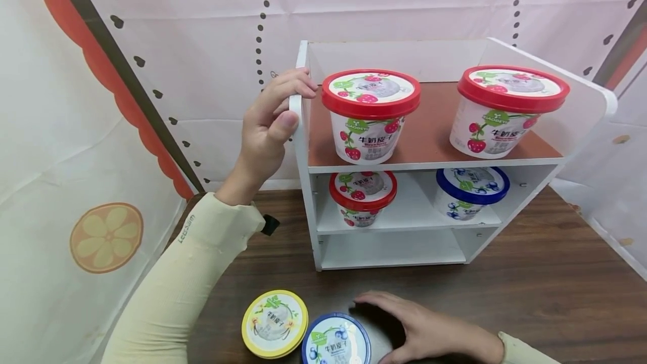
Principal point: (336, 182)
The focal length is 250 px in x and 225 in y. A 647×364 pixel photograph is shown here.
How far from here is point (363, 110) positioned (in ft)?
0.724

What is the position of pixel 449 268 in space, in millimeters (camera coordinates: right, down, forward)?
(234, 197, 508)

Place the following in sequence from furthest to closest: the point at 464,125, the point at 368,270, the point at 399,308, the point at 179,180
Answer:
the point at 179,180 > the point at 368,270 > the point at 399,308 > the point at 464,125

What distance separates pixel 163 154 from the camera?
552 millimetres

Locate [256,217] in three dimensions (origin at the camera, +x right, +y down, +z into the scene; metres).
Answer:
(-0.099, 0.049, 0.304)

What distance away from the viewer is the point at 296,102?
23.5cm

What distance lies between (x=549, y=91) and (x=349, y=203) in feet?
0.833

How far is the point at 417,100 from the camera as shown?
9.04 inches

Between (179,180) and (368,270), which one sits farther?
(179,180)

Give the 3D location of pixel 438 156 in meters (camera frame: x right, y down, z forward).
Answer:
(0.121, -0.035, 0.293)

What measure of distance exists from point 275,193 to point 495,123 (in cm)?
56.3

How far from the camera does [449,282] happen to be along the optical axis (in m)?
0.482

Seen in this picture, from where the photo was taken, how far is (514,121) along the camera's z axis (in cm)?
24.3

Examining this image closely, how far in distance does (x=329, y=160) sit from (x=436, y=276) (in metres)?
0.375

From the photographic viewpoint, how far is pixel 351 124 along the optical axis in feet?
0.771

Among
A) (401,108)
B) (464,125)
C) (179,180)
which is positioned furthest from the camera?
(179,180)

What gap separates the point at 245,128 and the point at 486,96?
0.246 m

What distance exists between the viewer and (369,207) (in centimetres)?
35.8

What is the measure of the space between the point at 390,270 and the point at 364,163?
1.093ft

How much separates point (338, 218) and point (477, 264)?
0.329 m

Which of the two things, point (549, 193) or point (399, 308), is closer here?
point (399, 308)

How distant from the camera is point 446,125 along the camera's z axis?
1.112 feet

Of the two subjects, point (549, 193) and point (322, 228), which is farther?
point (549, 193)
